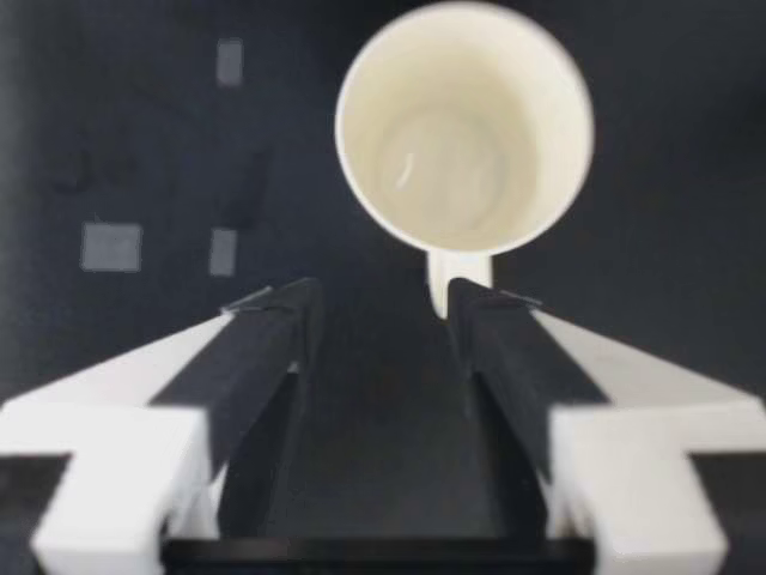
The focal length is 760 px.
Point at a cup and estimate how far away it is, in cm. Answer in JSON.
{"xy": [464, 132], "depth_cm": 32.5}
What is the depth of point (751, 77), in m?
0.331
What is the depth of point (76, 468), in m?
0.062
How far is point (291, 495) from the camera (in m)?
0.323
